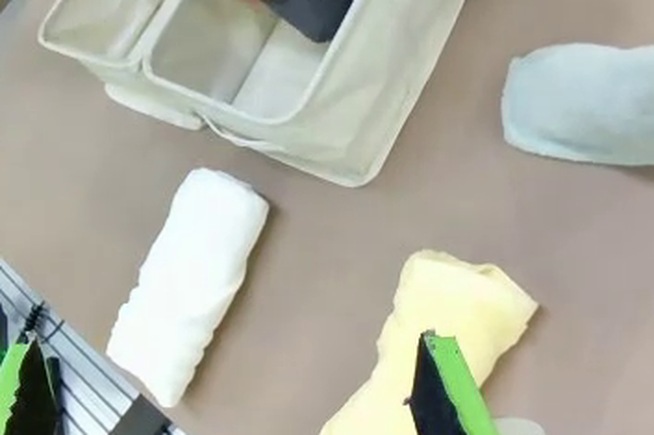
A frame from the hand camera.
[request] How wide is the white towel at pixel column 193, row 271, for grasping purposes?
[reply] Close to 9.1 cm.
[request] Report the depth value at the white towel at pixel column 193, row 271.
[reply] 60.9 cm or so.
